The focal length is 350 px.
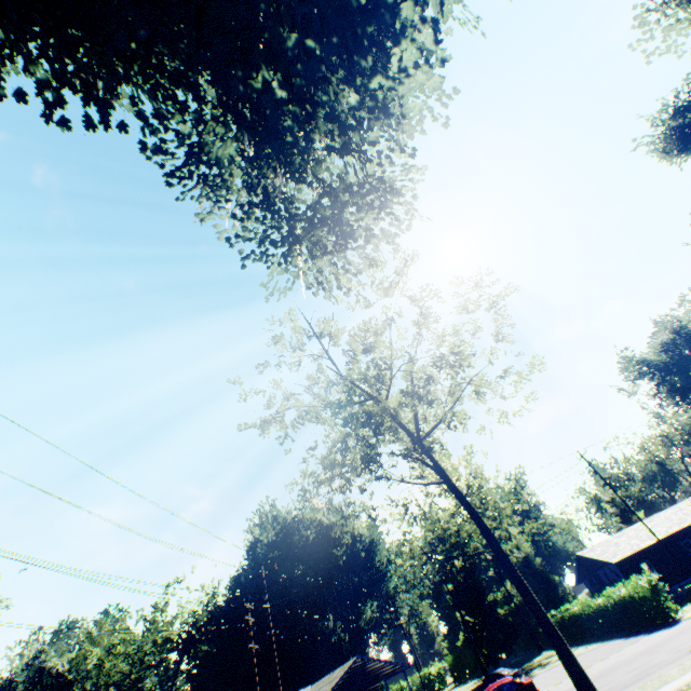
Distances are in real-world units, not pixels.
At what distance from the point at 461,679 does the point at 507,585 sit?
3062 cm

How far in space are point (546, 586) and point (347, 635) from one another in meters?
40.5

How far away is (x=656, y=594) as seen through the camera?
26.1m

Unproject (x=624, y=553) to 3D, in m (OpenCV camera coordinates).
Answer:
(28.17, 20.98, 34.88)

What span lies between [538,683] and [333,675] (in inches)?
729

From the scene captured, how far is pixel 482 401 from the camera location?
19016 millimetres

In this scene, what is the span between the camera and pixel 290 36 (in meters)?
10.6

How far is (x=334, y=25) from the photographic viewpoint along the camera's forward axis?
10422 mm

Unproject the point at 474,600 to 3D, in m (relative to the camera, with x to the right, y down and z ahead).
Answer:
(19.56, 38.71, 52.38)

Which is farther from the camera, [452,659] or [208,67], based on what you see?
[452,659]

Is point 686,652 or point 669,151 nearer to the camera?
point 686,652

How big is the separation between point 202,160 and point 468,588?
2507 inches

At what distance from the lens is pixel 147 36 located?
8.49 m

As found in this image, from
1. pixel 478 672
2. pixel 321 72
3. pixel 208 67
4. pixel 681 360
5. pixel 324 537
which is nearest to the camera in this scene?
pixel 321 72

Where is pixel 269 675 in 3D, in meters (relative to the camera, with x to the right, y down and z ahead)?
(-9.18, 39.77, 41.66)

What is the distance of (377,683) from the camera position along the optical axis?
36719mm

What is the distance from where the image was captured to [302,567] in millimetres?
50750

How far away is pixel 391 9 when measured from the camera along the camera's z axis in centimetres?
1305

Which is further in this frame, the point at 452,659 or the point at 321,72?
the point at 452,659

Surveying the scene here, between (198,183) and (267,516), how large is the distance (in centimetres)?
4996

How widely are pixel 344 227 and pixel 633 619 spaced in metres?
38.3

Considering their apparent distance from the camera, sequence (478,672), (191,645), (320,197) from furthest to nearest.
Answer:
(478,672) → (191,645) → (320,197)

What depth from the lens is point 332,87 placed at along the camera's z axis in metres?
15.2
